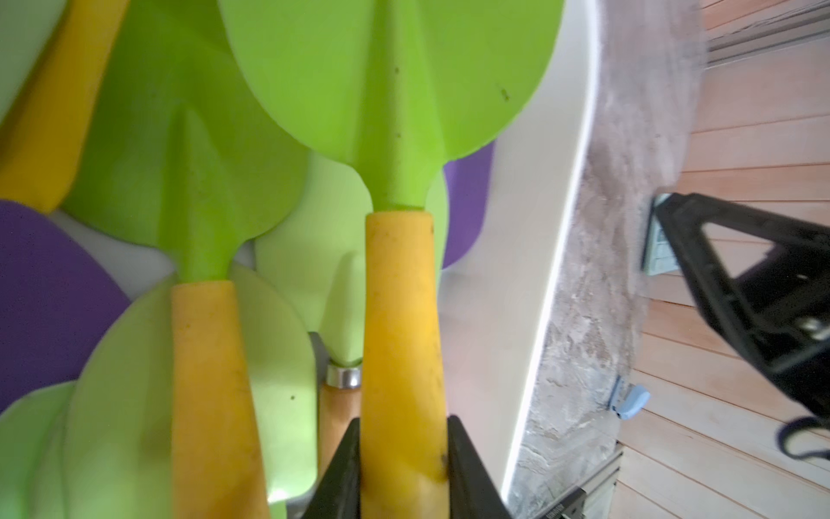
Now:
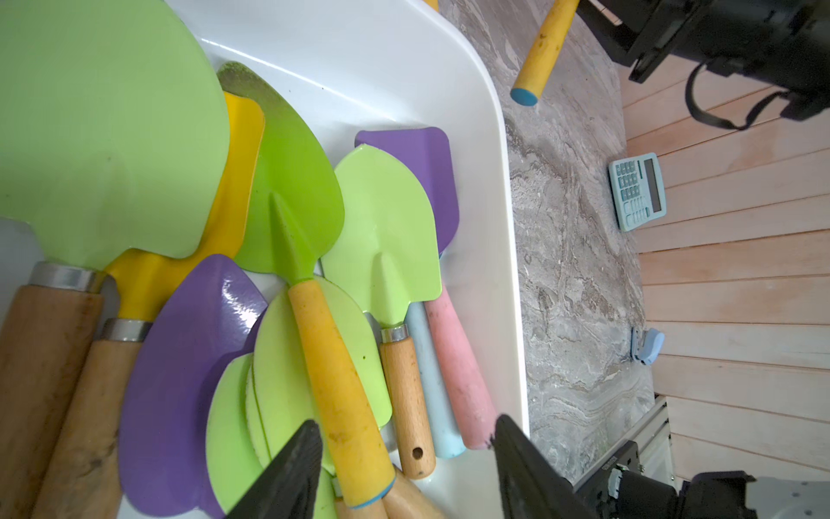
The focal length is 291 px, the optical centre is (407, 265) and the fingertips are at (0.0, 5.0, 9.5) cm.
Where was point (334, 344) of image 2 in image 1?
[228, 404]
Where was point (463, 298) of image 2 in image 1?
[457, 338]
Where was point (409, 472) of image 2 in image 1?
out of view
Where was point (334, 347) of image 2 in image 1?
[226, 410]
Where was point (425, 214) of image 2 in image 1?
[436, 217]
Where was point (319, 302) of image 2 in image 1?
[220, 322]
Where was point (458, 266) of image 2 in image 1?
[463, 293]
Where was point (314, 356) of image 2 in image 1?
[187, 419]
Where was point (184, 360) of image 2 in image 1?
out of view
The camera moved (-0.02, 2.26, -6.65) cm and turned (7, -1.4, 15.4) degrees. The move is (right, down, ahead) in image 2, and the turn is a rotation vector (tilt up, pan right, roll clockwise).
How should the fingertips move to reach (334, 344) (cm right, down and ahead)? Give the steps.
Same point in image 1: (228, 404)
Lens distortion: small
Without the rotation = (228, 404) rotated by (-7, 1.4, -15.4) degrees = (275, 494)
Shift in y = 494 - 344 = 150 px
Pixels from centre = 494 - 265 = 229 px
Depth = (focal length * move down - pixels from centre * move ahead) / shift = (291 * 2.26 - 229 * (-6.65)) / 150 = (657.66 - (-1522.85)) / 150 = 2180.51 / 150 = 14.5 cm
Right of the camera ≈ -3.6 cm
Down from the camera ≈ 3.7 cm
From the fingertips = (right, down, depth) - fingertips = (-3.6, 3.7, 14.5) - (0.0, 5.0, 9.5) = (-3.6, -1.3, 5.0) cm
Between the fingers? no
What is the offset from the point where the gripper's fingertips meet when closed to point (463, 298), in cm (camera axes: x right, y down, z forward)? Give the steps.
Same point in image 1: (457, 338)
Lens distortion: small
Without the rotation = (457, 338) rotated by (-7, 1.4, -15.4) degrees = (489, 359)
Shift in y = 359 - 298 = 61 px
Pixels from centre = 359 - 265 = 94 px
Depth = (focal length * move down - pixels from centre * move ahead) / shift = (291 * 2.26 - 94 * (-6.65)) / 61 = (657.66 - (-625.1)) / 61 = 1282.76 / 61 = 21.0 cm
Right of the camera ≈ 4.0 cm
Down from the camera ≈ 2.2 cm
From the fingertips = (right, down, depth) - fingertips = (4.0, 2.2, 21.0) - (0.0, 5.0, 9.5) = (4.0, -2.8, 11.5) cm
Between the fingers? no
